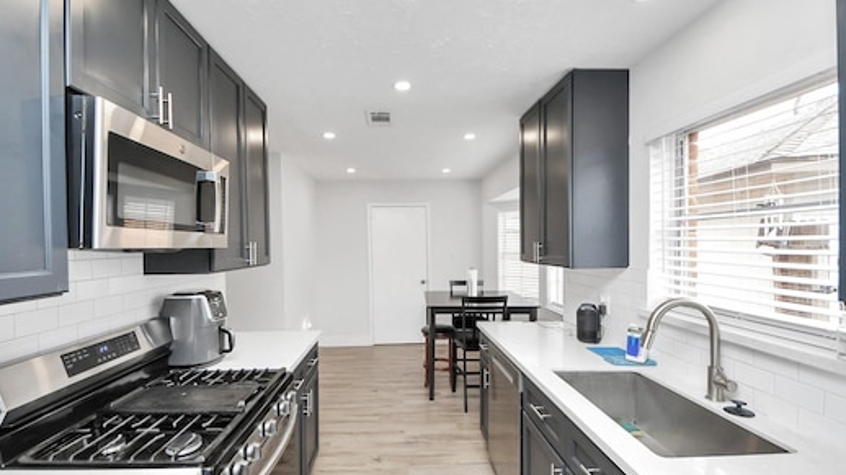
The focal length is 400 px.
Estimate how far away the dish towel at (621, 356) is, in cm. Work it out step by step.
Edge pixels: (587, 349), (656, 364)
Actual span: about 35.4 cm
Span in the image = sqrt((656 - 587)^2 + (364 - 349)^2) = 71 px
Distance = focal length * actual span / span in the image = 400 * 35.4 / 71 = 199.4 cm
